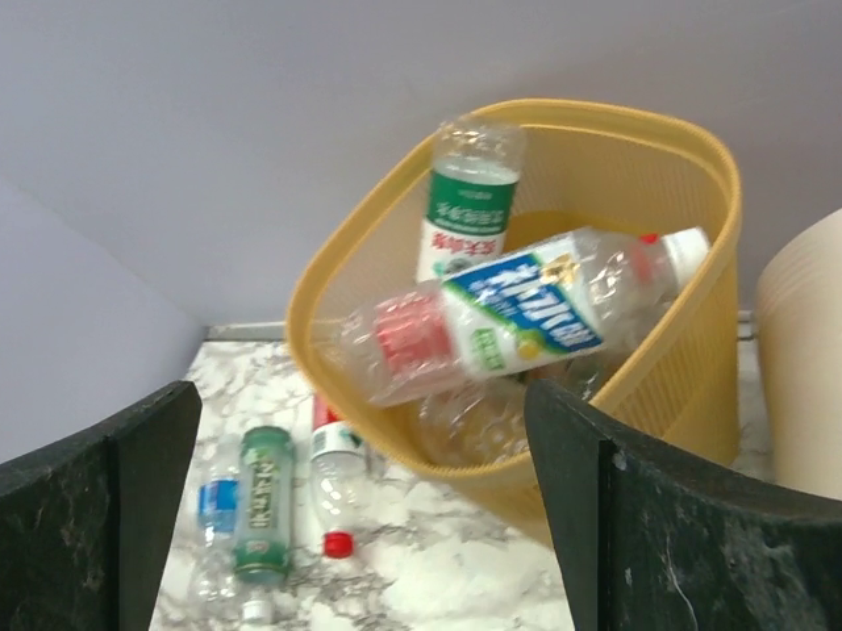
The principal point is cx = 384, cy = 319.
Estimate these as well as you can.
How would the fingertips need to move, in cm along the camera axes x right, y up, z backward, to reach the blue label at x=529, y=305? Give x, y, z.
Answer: (8.0, 2.5, -14.0)
